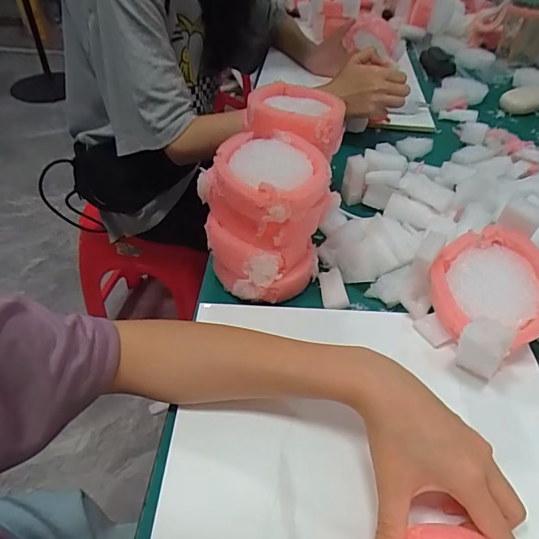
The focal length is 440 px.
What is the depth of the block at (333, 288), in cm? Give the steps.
Edges: (330, 269), (342, 309)
Actual span ≈ 4.1 cm
Apparent span = √((342 − 330)² + (309 − 269)²) = 42 px
Depth = focal length × actual span ÷ apparent span = 440 × 4.1 ÷ 42 = 43.0 cm
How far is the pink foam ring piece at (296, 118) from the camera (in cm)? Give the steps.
Edges: (248, 96), (343, 133)
Actual span ≈ 10.8 cm
Apparent span = √((343 − 248)² + (133 − 96)²) = 102 px
Depth = focal length × actual span ÷ apparent span = 440 × 10.8 ÷ 102 = 46.6 cm
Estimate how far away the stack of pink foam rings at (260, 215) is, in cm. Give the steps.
Edges: (276, 132), (274, 303)
Actual span ≈ 16.3 cm
Apparent span = √((276 − 274)² + (303 − 132)²) = 171 px
Depth = focal length × actual span ÷ apparent span = 440 × 16.3 ÷ 171 = 41.9 cm
